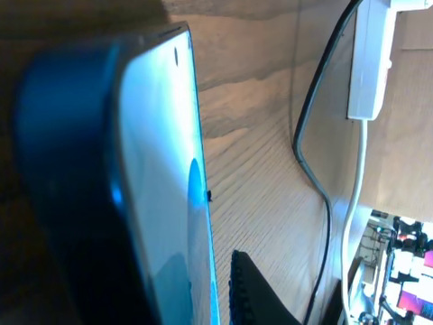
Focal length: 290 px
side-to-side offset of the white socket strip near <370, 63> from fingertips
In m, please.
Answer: right by 0.151 m
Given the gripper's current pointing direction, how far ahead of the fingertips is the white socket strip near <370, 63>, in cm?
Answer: 21.5 cm
